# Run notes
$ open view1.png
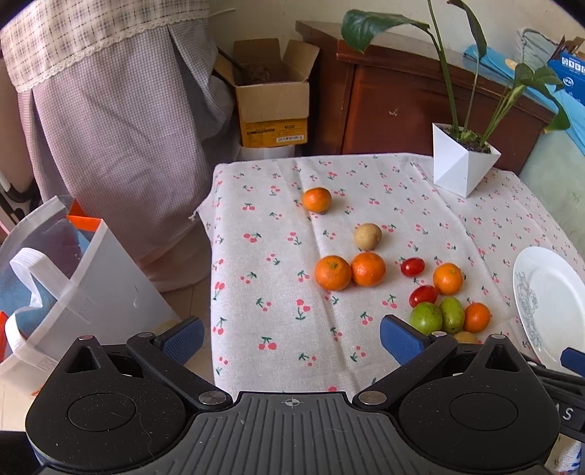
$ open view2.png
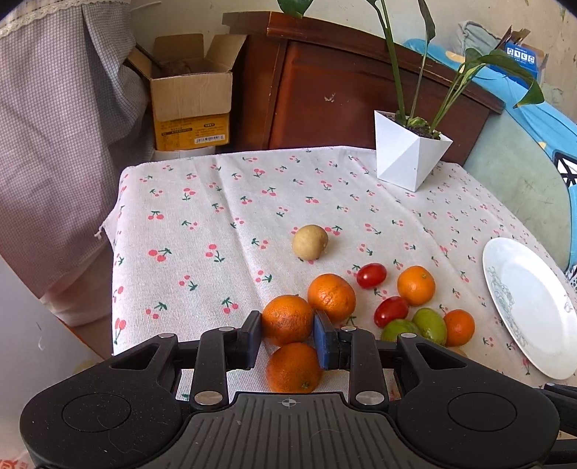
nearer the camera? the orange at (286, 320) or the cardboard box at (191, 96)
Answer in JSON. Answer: {"answer": "orange"}
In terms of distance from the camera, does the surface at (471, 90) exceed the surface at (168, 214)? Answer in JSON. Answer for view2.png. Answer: {"answer": true}
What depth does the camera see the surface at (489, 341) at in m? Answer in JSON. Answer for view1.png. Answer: {"answer_m": 0.080}
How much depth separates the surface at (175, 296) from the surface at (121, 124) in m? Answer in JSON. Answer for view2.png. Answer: {"answer_m": 0.156}
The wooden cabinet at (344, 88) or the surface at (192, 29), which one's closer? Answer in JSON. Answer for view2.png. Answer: {"answer": "wooden cabinet at (344, 88)"}
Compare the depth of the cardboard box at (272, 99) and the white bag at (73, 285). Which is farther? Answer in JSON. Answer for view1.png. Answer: {"answer": "cardboard box"}
